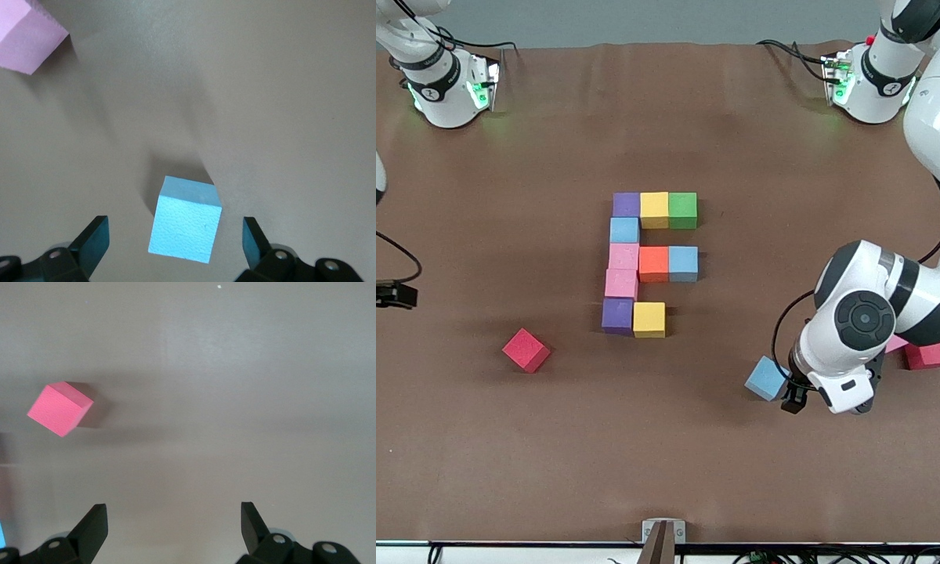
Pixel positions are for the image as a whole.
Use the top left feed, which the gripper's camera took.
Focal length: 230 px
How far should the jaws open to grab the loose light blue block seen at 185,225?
0.059 m.
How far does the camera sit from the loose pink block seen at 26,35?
0.202 m.
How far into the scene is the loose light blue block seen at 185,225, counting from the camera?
0.212 m.
